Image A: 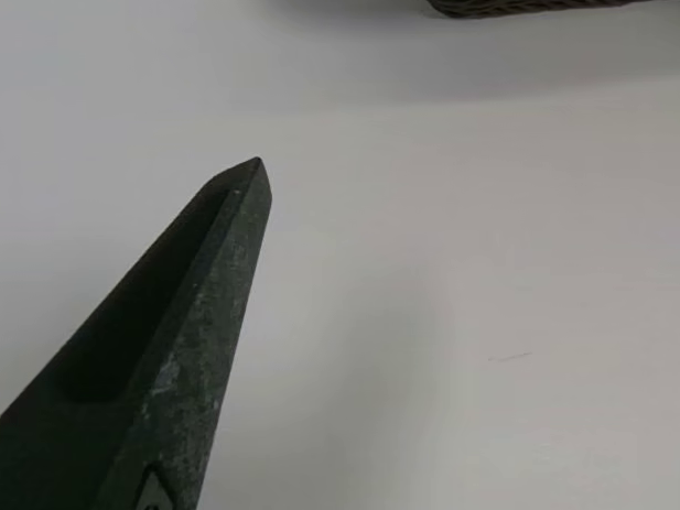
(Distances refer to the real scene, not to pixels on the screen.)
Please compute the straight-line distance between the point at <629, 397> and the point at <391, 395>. Roughly 87 mm in a straight line.
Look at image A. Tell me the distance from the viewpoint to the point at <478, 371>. The point at <478, 371> sits about 264 mm away.
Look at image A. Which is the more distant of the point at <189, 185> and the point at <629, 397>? The more distant is the point at <189, 185>.
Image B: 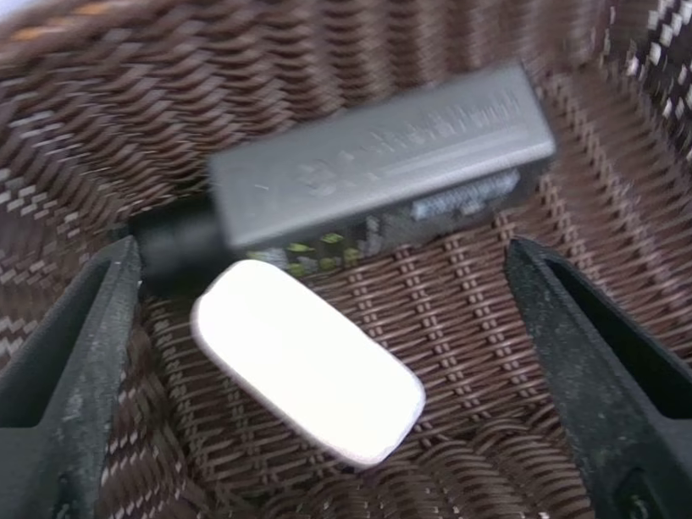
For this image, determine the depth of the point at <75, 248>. I'd estimate 196 mm.
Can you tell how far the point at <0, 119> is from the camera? It's about 159 mm away.
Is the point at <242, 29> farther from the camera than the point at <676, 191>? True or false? False
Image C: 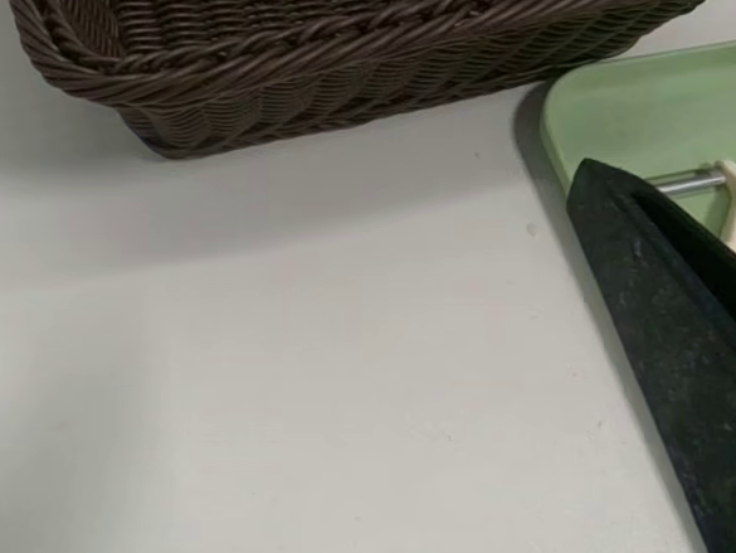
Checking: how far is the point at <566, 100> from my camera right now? Depth: 378 mm.
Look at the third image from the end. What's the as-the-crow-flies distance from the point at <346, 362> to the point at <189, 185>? approx 106 mm
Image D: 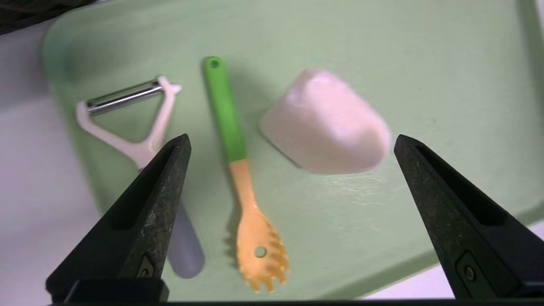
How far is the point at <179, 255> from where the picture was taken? Maybe 190 mm.
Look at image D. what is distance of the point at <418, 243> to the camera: 237 mm or so.
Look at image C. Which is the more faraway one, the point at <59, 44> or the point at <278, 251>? The point at <278, 251> is deeper.
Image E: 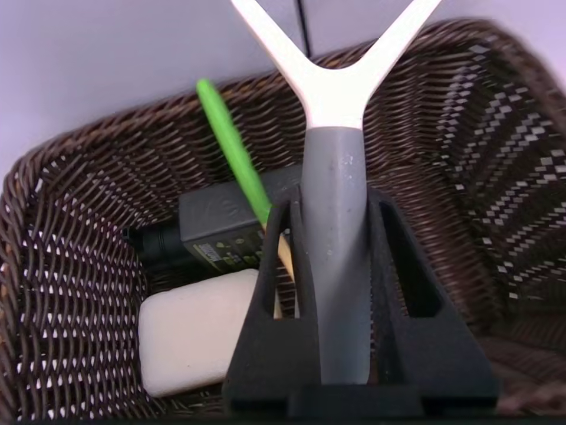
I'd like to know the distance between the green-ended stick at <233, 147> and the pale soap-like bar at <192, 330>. 123 mm
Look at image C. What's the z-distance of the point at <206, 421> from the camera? About 300 mm.
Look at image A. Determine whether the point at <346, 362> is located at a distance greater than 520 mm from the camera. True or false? False
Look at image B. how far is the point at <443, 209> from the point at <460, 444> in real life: Approximately 91 mm.
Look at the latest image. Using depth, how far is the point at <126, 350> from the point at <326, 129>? My estimate is 202 mm.
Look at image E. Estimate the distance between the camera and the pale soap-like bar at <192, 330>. The depth is 247 mm.
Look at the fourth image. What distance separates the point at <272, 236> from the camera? Somewhere near 211 mm.
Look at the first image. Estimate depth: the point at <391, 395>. The depth is 266 mm.
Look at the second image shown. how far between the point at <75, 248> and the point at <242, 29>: Looks like 101 mm.
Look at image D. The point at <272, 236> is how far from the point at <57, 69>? Around 193 mm.
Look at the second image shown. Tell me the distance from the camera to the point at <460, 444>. Roughly 212 mm.
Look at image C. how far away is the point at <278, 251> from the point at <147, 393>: Roughly 79 mm in a straight line.
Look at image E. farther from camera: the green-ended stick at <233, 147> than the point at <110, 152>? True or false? False
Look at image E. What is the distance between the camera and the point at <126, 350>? 243 mm or so.
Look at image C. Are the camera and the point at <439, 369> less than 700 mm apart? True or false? True
